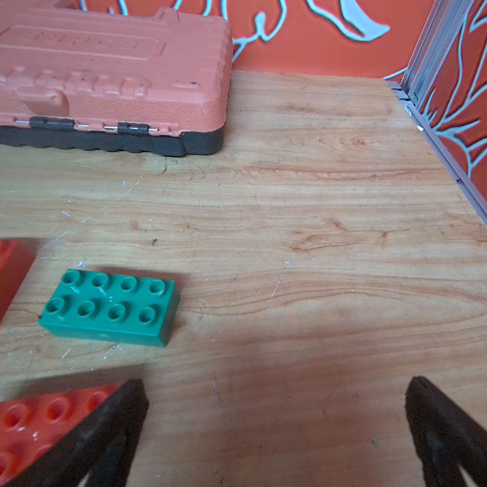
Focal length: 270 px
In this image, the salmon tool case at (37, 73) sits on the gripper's left.
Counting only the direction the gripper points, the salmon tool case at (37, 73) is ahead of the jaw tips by 17.6 cm.
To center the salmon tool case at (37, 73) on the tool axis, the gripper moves 18.7 cm to the left and 10.0 cm up.
